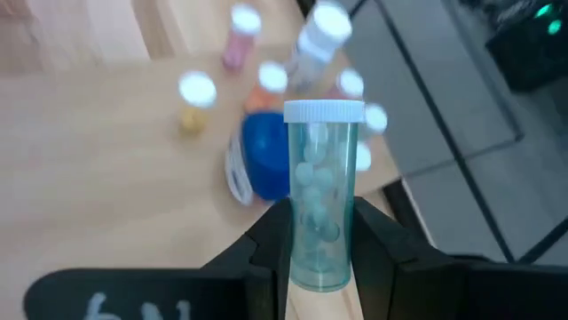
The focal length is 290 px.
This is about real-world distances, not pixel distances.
Q1. The spot at column 36, row 250 to the spot at column 78, row 149, how far? Roughly is fine.
A1. It comes to 77 mm.

Q2. Checking: how far is the spot at column 425, row 257 from my camera right now? Roughly is fine.
A2. 63 mm from the camera.

Q3. What's the spatial distance between the spot at column 278, row 16 and the spot at column 500, row 138? Roughly is fine.
A3. They're about 2154 mm apart.

Q4. Which is closer: the spot at column 500, row 138, the spot at column 278, row 16?
A4. I'd say the spot at column 278, row 16.

Q5. Quick one: the spot at column 448, row 301 nearer the lens than the spot at column 98, row 79? (Y/N)
A5. Y

Q6. What's the camera's distance to the spot at column 78, row 149? Roughly is fine.
A6. 229 mm from the camera.

Q7. Work out how far the spot at column 98, row 79 is from the spot at column 448, row 301. Roughly is fine.
A7. They're about 295 mm apart.

Q8. Guess how far the spot at column 36, row 250 is from the lens. Roughly is fine.
A8. Somewhere near 201 mm.

